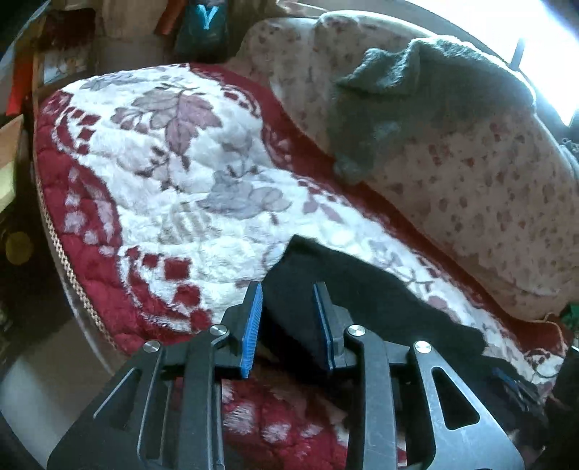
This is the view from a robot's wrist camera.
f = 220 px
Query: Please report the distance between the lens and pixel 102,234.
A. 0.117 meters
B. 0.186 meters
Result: B.
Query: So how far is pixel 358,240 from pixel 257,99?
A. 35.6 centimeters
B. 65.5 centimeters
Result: A.
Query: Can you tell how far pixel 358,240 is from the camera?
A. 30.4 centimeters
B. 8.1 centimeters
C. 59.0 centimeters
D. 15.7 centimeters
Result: A.
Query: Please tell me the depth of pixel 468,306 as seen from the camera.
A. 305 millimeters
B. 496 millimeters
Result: A.
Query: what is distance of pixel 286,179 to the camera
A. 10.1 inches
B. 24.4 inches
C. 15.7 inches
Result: C.
